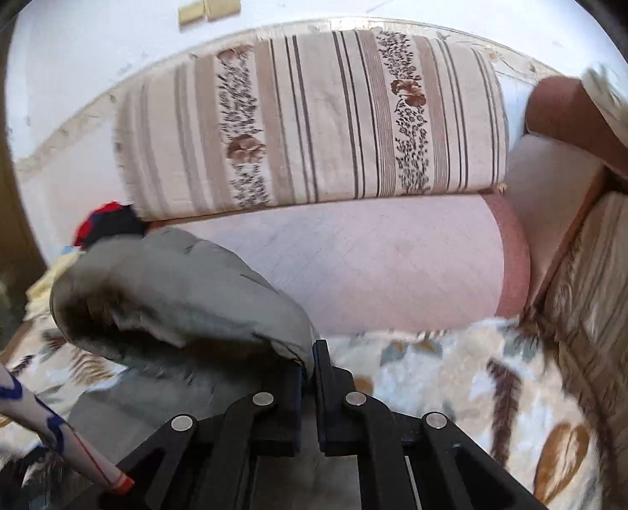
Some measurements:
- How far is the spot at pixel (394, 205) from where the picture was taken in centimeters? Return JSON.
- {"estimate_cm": 42.2}
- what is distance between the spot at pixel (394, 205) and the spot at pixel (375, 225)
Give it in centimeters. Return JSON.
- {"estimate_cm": 5.6}
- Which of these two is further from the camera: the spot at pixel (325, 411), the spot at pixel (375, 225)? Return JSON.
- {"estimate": "spot at pixel (375, 225)"}
